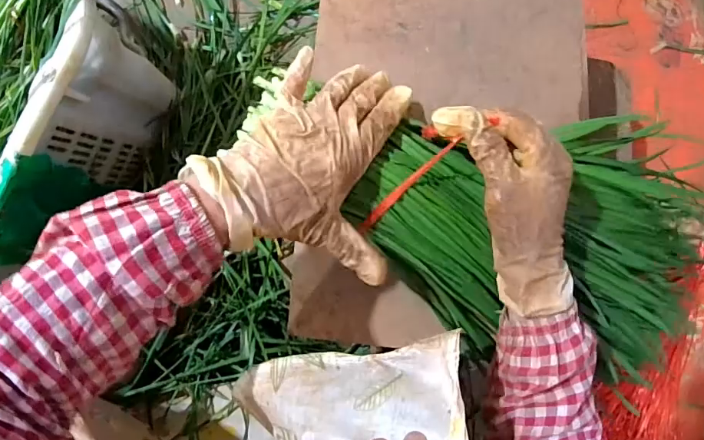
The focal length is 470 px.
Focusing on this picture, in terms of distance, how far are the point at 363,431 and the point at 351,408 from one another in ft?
0.060

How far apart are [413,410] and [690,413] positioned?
72.6 centimetres

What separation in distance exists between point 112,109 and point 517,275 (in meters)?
0.480

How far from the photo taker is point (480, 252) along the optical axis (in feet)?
1.119

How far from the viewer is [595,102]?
529 millimetres

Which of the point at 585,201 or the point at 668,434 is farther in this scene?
the point at 668,434

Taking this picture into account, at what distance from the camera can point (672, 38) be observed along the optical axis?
0.654 meters

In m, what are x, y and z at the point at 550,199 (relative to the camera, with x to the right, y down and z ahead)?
(0.126, -0.012, 0.280)

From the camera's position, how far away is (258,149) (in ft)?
0.993

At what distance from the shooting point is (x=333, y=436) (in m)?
0.268

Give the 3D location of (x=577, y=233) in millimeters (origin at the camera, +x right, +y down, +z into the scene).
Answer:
(185, 13, 355)

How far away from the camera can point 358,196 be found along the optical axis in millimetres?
343

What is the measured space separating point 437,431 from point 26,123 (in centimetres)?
42.0

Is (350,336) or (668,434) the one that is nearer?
(350,336)

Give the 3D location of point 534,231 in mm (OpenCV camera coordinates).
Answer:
(115, 8, 281)

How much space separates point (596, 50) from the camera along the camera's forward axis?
2.186 ft

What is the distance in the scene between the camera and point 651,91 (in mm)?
656

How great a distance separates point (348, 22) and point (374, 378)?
315 millimetres

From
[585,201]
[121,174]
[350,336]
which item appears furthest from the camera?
[121,174]

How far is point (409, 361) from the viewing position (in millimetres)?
311

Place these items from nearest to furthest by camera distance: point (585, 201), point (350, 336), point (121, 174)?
point (585, 201), point (350, 336), point (121, 174)

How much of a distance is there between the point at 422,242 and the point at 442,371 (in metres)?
0.099
